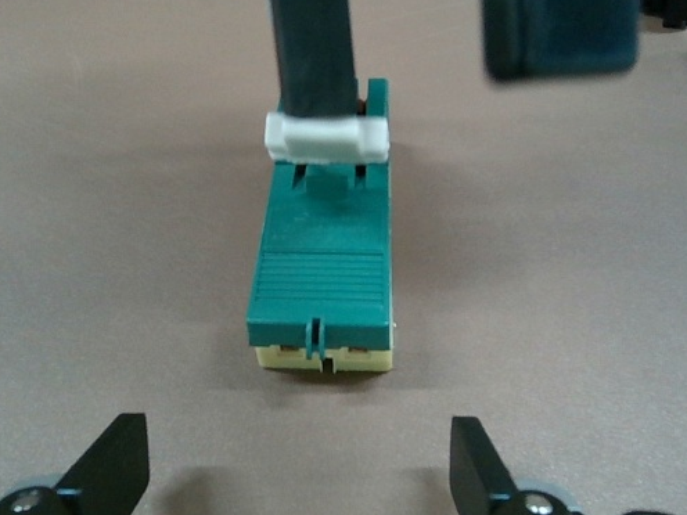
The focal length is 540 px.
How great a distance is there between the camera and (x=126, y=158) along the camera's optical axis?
247 millimetres

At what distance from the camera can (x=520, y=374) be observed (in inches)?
6.79

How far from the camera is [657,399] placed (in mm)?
166

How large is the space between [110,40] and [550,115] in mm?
256

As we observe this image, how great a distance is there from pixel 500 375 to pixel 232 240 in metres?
0.112

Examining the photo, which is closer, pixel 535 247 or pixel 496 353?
pixel 496 353

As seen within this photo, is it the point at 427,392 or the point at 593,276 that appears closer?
the point at 427,392

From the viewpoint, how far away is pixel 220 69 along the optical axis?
0.958 ft

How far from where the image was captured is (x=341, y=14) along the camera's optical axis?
151 mm

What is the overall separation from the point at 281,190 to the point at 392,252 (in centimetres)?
5.0

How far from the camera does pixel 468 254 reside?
0.671 feet

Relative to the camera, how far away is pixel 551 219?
0.215 m

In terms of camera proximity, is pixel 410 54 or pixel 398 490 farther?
pixel 410 54

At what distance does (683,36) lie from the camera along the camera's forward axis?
0.989 feet

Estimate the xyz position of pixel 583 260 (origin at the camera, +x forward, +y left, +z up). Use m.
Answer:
(0.201, -0.089, -0.001)

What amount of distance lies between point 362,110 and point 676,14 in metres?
0.227

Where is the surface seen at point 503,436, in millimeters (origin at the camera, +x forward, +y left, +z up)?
(160, -47, -53)

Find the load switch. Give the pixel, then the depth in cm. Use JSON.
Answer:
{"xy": [323, 270], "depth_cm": 16.4}
